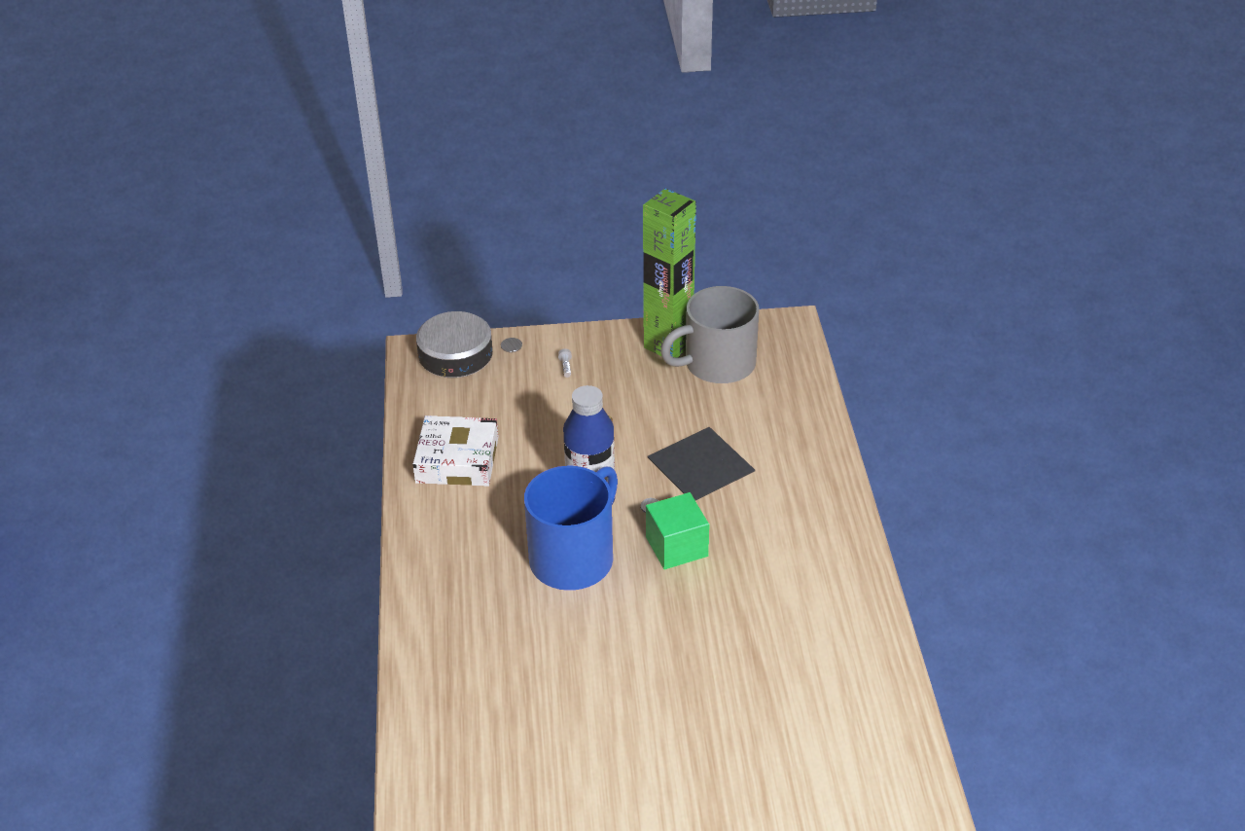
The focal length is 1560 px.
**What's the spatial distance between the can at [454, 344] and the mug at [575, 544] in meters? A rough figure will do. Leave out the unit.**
0.4

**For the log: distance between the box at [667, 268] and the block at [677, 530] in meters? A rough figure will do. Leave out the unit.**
0.3

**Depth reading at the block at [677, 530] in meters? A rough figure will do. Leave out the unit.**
1.5

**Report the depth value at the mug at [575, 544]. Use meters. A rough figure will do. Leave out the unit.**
1.5

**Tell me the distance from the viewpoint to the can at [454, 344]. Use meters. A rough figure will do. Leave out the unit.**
1.7

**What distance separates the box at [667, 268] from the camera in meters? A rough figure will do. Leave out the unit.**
1.7

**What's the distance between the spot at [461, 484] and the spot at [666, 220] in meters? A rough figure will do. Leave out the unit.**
0.4

